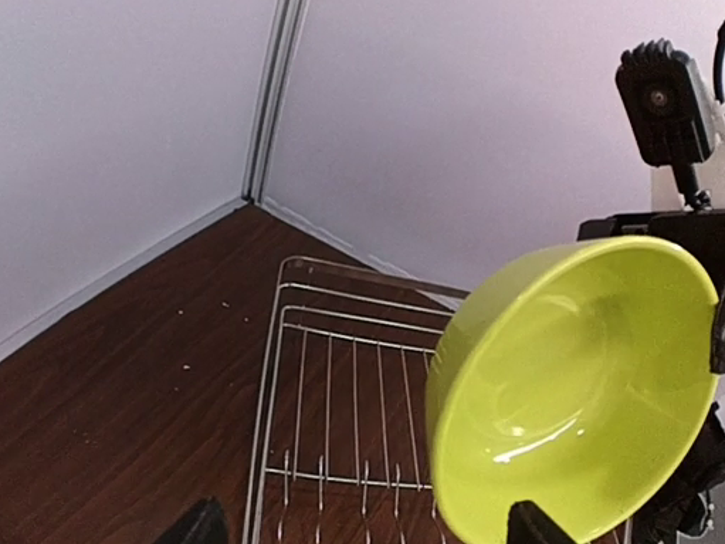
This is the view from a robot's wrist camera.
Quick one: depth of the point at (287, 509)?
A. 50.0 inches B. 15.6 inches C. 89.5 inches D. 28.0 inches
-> B
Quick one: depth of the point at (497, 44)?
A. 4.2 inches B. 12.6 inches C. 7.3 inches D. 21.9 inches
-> D
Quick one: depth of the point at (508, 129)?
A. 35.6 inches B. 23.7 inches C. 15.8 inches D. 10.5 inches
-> B
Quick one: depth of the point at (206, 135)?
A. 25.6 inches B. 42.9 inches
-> A
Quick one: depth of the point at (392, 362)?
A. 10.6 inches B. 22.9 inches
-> B
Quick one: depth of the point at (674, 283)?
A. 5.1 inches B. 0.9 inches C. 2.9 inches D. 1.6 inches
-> A
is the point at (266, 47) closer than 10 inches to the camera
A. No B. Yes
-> A
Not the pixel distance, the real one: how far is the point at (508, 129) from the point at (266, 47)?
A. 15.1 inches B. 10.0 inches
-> A
